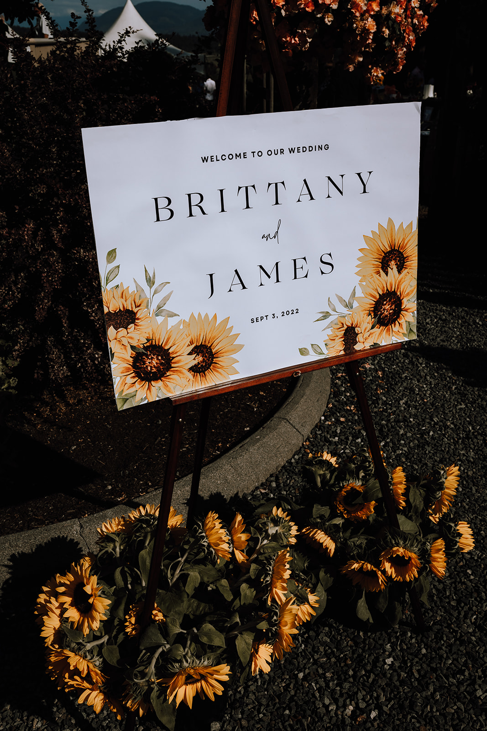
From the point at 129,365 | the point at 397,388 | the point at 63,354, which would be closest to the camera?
the point at 129,365

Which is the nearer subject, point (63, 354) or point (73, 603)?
point (73, 603)

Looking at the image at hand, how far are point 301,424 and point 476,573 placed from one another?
1.19m

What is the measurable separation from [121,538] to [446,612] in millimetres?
1342

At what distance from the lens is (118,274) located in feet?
4.18

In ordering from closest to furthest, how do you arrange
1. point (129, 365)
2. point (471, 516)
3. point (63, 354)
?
point (129, 365)
point (471, 516)
point (63, 354)

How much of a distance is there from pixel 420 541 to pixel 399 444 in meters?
1.35

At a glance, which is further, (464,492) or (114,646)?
(464,492)

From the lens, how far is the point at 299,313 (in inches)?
61.7

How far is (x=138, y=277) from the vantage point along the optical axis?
1.30 metres

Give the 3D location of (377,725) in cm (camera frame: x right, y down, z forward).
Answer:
(44, 118, 173)

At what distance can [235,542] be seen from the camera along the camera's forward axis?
1797 mm

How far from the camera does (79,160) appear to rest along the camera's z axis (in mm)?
3186

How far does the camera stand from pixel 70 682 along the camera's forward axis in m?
1.50

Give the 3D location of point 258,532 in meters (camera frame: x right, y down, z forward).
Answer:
(0.05, 0.60, 1.90)

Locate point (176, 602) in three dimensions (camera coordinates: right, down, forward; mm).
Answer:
(-207, 735, 1634)

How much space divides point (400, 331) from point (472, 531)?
134 cm

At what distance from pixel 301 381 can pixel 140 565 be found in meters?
2.08

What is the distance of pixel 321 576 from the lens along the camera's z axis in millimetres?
1961

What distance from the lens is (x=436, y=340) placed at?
475 cm

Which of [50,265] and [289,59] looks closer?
[50,265]

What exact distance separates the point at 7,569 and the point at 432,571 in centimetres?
166

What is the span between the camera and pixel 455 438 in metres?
3.28
